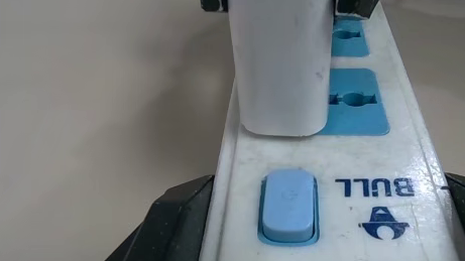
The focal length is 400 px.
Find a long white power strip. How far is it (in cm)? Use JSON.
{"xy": [340, 220], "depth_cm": 8.9}
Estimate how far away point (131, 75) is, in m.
0.178
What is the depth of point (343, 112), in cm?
11.4
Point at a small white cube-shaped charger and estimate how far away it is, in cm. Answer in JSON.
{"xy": [277, 22], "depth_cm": 7.9}
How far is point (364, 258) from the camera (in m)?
0.082
